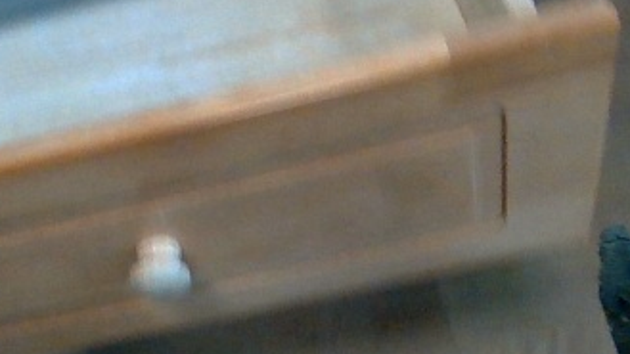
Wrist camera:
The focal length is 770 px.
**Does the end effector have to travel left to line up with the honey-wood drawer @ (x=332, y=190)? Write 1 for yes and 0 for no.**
0

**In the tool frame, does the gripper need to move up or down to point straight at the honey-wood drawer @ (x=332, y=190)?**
down

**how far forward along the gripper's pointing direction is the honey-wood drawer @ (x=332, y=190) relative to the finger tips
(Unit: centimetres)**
16.6

